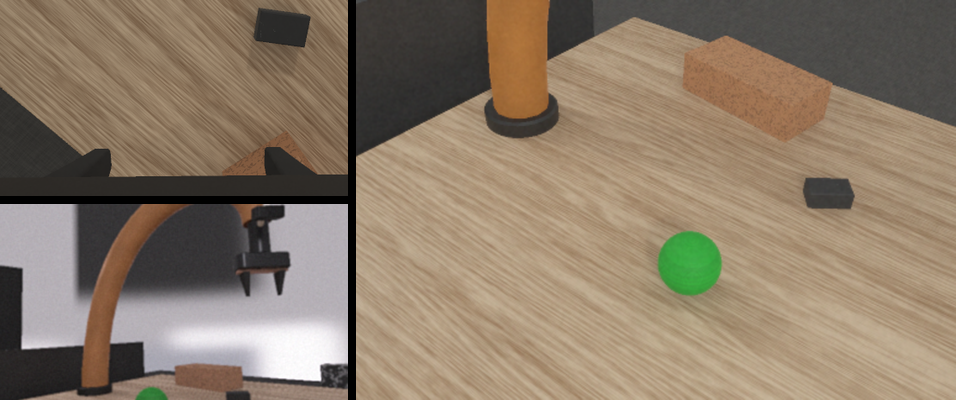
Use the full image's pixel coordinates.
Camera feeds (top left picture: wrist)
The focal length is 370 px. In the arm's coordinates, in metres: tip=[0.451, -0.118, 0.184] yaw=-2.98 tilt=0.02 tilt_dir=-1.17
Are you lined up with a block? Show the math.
Block: pixel (281, 27)
Where the gripper would land: (200, 45)
Gap right in the picture ≈ 0.075 m
Gap up in the picture ≈ 0.020 m
Picture right, in the arm's axes = (cos(yaw), sin(yaw)) = (cos(-2.98), sin(-2.98)) = (-0.987, -0.161)
Picture up, in the arm's axes = (-sin(yaw), cos(yaw)) = (0.161, -0.987)
Move = gap right × picture right + gap up × picture up = 0.075 × (-0.987, -0.161) + 0.020 × (0.161, -0.987) = (-0.071, -0.032) m
New position = tip + move = (0.451, -0.118) + (-0.071, -0.032) = (0.380, -0.150) m
Length of the move = √((-0.071)² + (-0.032)²) = 0.078 m
Lined up (within 0.02 m)? 0.078 ≥ 0.02, so no
